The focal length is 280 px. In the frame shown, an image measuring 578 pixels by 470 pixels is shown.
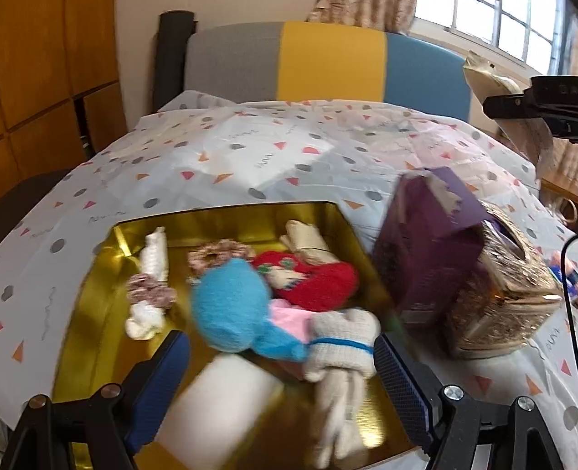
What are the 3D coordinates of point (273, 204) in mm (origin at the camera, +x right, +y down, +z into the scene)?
(-18, -36, 329)

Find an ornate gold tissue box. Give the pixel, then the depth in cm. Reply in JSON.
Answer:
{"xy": [506, 298], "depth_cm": 17.9}

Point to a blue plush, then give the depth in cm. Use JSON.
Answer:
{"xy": [233, 303], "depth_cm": 18.8}

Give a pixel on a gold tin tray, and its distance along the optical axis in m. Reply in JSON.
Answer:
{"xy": [101, 303], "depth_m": 0.244}

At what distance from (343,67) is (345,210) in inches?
29.01

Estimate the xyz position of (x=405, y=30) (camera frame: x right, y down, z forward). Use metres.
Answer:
(0.488, -0.868, 0.872)

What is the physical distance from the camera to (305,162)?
55.0cm

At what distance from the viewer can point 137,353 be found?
0.22 m

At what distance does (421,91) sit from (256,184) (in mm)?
828

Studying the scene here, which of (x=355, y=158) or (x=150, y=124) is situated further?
(x=150, y=124)

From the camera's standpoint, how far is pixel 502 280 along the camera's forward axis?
7.39 inches

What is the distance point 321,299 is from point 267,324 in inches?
2.24

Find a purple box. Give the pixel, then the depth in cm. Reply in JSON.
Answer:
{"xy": [429, 248], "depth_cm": 19.6}

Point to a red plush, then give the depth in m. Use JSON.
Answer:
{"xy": [320, 280], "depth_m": 0.237}

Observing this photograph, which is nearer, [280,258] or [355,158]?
[280,258]

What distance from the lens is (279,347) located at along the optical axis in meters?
0.19

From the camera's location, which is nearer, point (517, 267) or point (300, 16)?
point (517, 267)

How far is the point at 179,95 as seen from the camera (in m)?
0.96

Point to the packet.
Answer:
[495,84]

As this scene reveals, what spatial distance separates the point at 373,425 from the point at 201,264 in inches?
9.08

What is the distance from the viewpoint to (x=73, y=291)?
0.27m

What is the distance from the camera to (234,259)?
0.750ft

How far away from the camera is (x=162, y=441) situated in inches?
5.74
